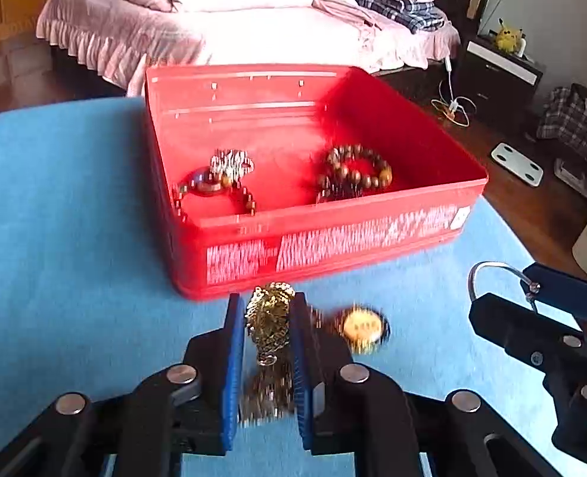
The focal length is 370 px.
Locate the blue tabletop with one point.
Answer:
(28, 251)

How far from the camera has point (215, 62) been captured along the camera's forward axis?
0.841 meters

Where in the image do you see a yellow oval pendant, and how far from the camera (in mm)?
[363, 328], 221 mm

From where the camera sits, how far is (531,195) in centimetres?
145.9

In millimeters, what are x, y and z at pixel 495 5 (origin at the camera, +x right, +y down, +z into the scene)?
(1365, -1471, 1758)

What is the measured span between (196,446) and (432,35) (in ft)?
6.783

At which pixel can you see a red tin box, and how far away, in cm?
(314, 248), 22.9 cm

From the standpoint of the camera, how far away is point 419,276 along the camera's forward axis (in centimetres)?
27.2

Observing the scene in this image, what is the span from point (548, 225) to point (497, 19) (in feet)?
4.798

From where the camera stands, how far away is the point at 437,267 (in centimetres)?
28.3

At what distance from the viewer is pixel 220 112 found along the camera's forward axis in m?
0.376

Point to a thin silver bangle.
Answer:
[484,275]

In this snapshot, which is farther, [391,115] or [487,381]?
[391,115]

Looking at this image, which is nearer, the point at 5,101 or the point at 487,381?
the point at 487,381

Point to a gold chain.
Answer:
(269, 316)

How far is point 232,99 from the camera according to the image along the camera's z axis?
14.58 inches

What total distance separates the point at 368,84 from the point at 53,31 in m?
1.964

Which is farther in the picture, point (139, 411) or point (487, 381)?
point (487, 381)

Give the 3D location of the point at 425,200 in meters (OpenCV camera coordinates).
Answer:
(0.092, -0.025, 0.242)

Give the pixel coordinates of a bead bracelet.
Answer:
(354, 172)

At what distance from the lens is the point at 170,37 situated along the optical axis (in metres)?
0.849

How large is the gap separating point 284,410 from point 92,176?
0.815 feet

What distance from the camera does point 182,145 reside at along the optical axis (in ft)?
1.105
